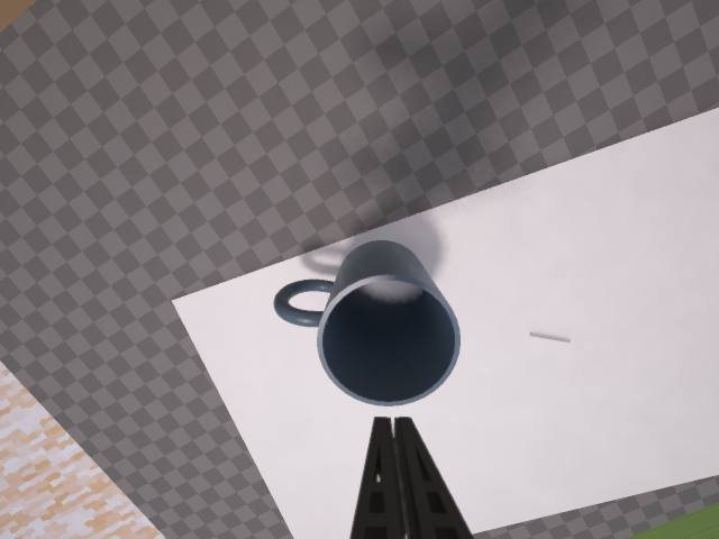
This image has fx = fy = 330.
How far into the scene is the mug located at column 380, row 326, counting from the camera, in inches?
11.6 in.
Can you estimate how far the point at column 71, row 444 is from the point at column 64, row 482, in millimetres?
186 mm.
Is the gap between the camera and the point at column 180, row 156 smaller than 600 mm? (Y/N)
Y.
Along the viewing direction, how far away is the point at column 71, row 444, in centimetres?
123.2 cm.
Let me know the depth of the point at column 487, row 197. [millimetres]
273 mm.
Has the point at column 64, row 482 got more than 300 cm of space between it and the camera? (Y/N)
N.
